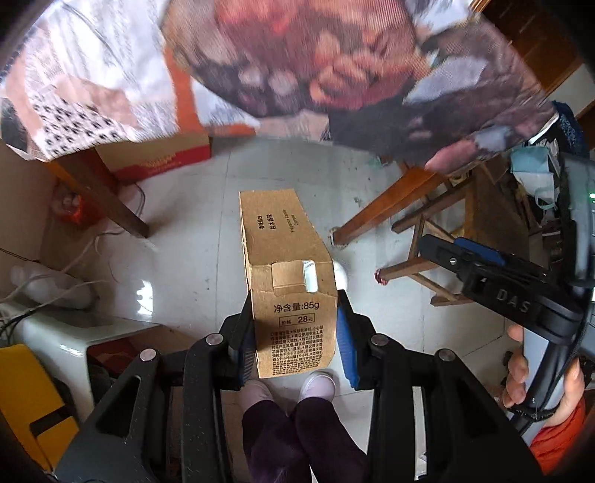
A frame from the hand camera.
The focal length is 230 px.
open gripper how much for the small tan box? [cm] About 4.0 cm
